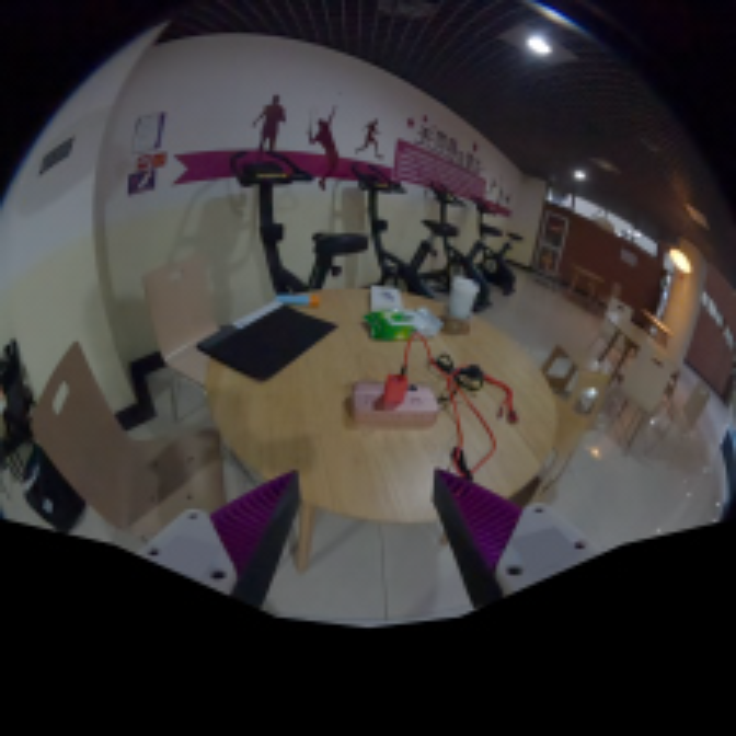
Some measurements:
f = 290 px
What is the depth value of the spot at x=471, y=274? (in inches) 123.7 in
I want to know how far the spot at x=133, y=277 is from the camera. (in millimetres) 1298 mm
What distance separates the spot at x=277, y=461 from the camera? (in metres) 0.417 m
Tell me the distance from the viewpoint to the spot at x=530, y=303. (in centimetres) 407.8 cm
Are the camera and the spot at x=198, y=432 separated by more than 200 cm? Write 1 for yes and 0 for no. 0
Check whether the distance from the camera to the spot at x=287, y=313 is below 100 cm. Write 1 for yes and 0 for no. 1
